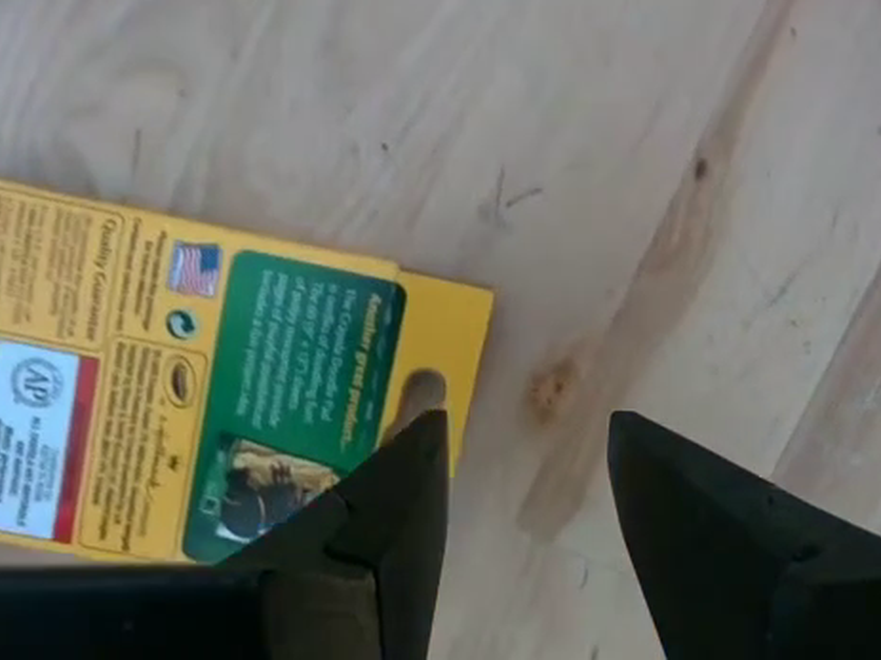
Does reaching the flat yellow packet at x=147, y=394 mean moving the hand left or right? Left.
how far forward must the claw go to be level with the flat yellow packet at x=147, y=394 0.4 inches.
